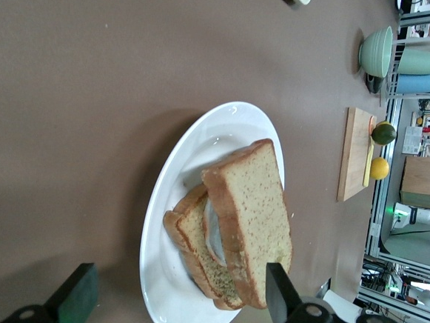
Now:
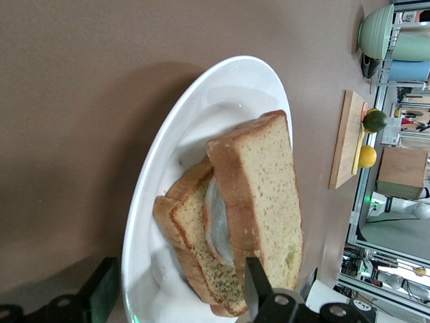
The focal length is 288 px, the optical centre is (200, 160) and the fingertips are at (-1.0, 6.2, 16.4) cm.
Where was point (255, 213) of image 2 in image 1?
[240, 223]
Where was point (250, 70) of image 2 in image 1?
[239, 110]
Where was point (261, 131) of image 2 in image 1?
[246, 159]
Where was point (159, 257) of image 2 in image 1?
[170, 259]
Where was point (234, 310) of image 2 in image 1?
[232, 303]
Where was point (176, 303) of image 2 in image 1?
[184, 296]
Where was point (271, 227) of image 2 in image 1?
[255, 234]
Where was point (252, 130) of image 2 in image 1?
[236, 159]
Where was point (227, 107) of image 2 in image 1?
[222, 138]
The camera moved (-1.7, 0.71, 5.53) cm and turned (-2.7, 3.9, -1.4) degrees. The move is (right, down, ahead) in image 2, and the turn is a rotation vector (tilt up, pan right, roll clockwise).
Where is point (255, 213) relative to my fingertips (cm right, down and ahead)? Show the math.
Match in image 1: (240, 223)
Lens distortion: small
Without the rotation = (240, 223) rotated by (2.7, -3.9, 1.4) degrees = (219, 209)
Parallax in x = 219 - 255 = -36 px
Pixels from centre = 219 - 200 = 19 px
Depth = (focal length × move right - pixels from centre × move ahead) / parallax = (288 × (-1.7) - 19 × 5.53) / (-36) = (-489.6 - 105.07) / (-36) = -594.67 / (-36) = 16.5 cm
Right of the camera = (x - centre x) × depth / focal length = (255 - 200) × 16.5 / 288 = 3.2 cm
Down from the camera = (y - centre y) × depth / focal length = (213 - 160) × 16.5 / 288 = 3.0 cm
Offset = (right, down, depth) - fingertips = (3.2, 3.0, 16.5) - (-1.0, 6.2, 16.4) = (4.2, -3.2, 0.1) cm
Between the fingers? no
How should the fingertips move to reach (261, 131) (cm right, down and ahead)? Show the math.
Match in image 1: (246, 159)
Lens distortion: small
Without the rotation = (246, 159) rotated by (2.7, -3.9, 1.4) degrees = (226, 146)
Parallax in x = 226 - 261 = -35 px
Pixels from centre = 226 - 200 = 26 px
Depth = (focal length × move right - pixels from centre × move ahead) / parallax = (288 × (-1.7) - 26 × 5.53) / (-35) = (-489.6 - 143.78) / (-35) = -633.38 / (-35) = 18.1 cm
Right of the camera = (x - centre x) × depth / focal length = (261 - 200) × 18.1 / 288 = 3.8 cm
Down from the camera = (y - centre y) × depth / focal length = (131 - 160) × 18.1 / 288 = -1.8 cm
Offset = (right, down, depth) - fingertips = (3.8, -1.8, 18.1) - (-1.0, 6.2, 16.4) = (4.8, -8.0, 1.7) cm
Between the fingers? no
